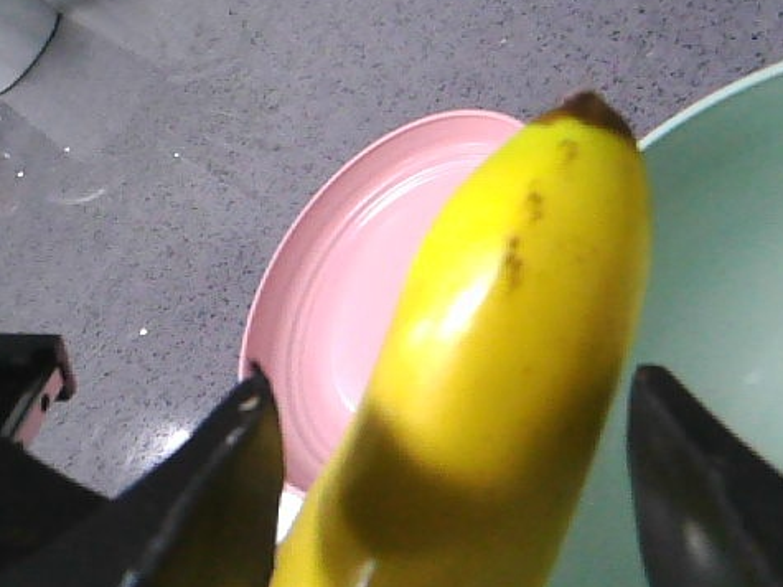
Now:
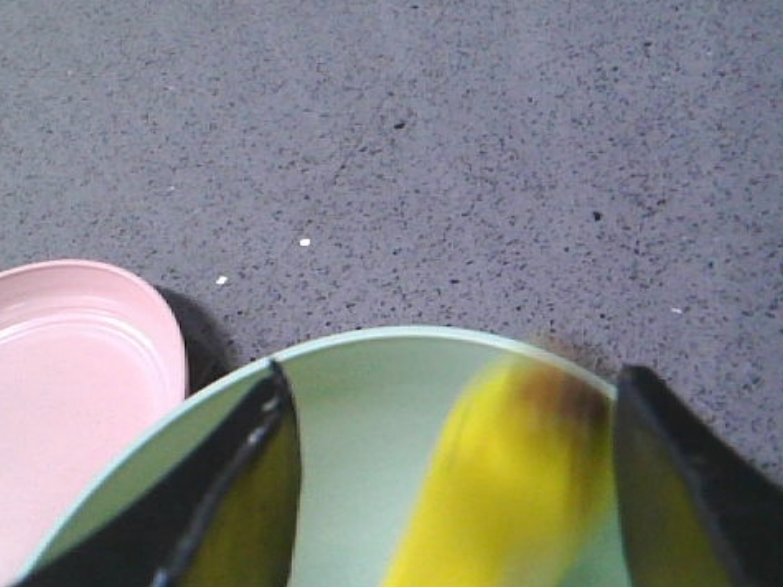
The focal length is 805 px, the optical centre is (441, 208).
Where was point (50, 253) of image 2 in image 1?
[411, 121]
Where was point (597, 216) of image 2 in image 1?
out of view
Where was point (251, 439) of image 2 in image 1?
on the gripper
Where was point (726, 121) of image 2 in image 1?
out of view
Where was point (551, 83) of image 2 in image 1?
out of view
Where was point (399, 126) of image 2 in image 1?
out of view
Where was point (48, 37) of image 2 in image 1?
out of view
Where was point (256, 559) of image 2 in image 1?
on the gripper
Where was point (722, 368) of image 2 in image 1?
out of view
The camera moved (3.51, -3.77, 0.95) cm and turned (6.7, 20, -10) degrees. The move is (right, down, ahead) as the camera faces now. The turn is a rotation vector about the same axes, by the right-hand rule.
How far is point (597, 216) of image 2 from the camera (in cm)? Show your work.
In image 1: out of view, so can't triangulate
Estimated depth ≈ 35.7 cm
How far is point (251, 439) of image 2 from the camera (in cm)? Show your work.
In image 1: it moves with the camera, so can't triangulate
Estimated depth ≈ 9.3 cm
